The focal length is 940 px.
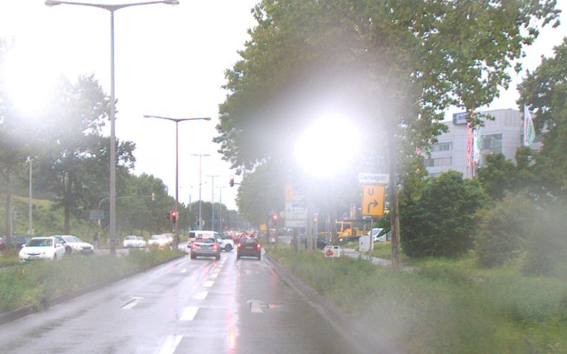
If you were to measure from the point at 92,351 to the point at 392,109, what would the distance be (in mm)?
10566

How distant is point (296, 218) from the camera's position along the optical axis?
6601 centimetres

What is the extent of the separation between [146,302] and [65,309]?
9.61 ft

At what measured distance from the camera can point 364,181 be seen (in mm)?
23070

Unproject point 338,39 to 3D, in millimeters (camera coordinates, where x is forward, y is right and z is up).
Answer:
(22927, 1334, 3146)

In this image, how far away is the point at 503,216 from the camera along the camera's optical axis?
141ft

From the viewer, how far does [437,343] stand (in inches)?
422

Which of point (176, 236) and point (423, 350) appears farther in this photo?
point (176, 236)

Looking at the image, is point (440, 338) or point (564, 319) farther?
point (564, 319)

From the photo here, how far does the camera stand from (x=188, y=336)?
1449 centimetres

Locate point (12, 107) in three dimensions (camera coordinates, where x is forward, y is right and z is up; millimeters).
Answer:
(53027, -15247, 3746)

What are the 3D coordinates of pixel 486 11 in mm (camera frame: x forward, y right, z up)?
(14734, 3117, 2408)

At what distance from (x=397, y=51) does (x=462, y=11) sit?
7.25 m

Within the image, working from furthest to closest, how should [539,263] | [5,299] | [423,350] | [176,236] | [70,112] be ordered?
[176,236] > [70,112] > [539,263] > [5,299] > [423,350]

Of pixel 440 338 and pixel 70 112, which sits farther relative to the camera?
pixel 70 112

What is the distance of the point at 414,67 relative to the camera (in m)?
22.5

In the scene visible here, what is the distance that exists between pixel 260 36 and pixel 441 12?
25194 millimetres

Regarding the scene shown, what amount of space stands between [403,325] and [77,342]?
182 inches

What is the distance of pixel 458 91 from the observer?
2591cm

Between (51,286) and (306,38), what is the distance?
9.66 m

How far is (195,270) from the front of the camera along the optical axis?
6012 centimetres

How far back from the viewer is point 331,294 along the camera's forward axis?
22774 mm

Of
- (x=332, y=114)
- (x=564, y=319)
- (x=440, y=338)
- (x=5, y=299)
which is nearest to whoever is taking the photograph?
(x=440, y=338)
